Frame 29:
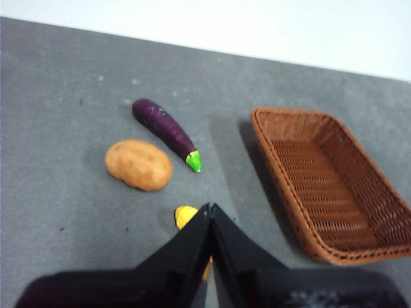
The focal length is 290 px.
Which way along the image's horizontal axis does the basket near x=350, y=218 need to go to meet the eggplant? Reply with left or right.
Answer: Left
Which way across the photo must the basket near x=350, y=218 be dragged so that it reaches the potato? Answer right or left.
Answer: Left
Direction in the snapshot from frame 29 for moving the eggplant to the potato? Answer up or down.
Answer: Down
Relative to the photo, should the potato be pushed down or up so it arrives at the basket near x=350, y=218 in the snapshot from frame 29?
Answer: Down
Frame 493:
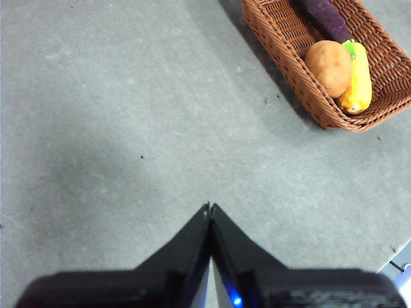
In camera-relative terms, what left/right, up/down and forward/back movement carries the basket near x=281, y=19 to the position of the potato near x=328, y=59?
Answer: Right 34 mm / down 91 mm / back 91 mm
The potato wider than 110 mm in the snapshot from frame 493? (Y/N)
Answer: N
